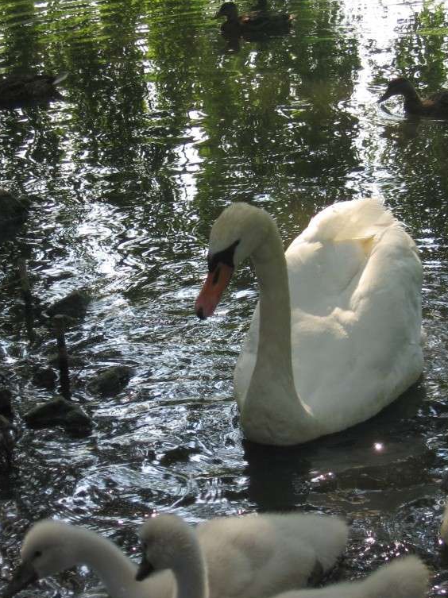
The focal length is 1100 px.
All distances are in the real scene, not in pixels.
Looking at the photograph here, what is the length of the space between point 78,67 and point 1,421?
10557 mm

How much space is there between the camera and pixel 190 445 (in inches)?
252

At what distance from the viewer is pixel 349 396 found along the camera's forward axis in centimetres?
640

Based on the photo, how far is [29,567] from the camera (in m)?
4.76

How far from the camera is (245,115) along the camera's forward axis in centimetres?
1272

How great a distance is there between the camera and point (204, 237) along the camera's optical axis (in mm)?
9356

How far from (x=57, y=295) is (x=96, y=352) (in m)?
1.05

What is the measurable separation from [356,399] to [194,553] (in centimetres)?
223

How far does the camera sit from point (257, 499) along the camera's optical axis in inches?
232

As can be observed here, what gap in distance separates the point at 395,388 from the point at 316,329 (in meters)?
0.60

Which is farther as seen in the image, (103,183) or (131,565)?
(103,183)

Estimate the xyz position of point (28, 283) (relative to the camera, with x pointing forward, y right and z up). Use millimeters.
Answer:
(8224, -1462, 119)

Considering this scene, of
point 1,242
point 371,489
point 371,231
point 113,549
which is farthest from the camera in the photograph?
point 1,242

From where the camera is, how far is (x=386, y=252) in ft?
24.0

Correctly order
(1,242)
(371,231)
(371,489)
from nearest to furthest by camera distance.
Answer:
(371,489)
(371,231)
(1,242)

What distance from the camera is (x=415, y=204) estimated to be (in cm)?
970

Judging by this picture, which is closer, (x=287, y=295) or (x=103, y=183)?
(x=287, y=295)

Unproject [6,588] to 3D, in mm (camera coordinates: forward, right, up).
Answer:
(4972, -990, -1318)

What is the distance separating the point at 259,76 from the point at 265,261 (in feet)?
28.9

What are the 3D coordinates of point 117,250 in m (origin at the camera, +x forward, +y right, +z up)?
(9.29, -0.90, 0.41)

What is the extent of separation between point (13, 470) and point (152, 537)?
2058mm

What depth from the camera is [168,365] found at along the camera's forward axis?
24.1ft

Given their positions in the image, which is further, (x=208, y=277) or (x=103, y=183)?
(x=103, y=183)
